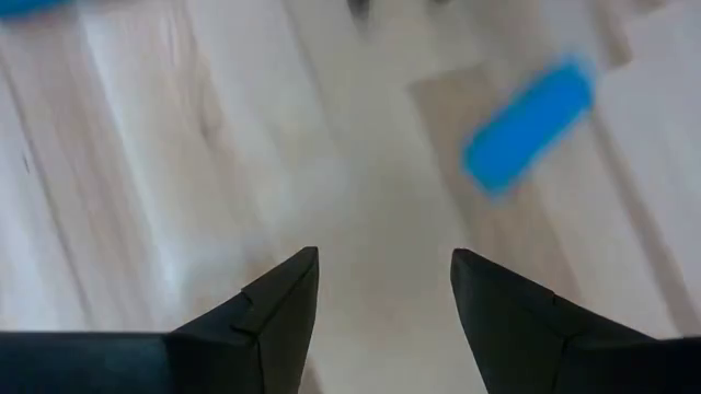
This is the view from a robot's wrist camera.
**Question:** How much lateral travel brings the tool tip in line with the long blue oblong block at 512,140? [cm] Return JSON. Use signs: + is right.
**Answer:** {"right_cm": 6.9}

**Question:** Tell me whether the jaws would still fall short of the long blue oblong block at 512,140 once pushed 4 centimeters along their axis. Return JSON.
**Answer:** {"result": true}

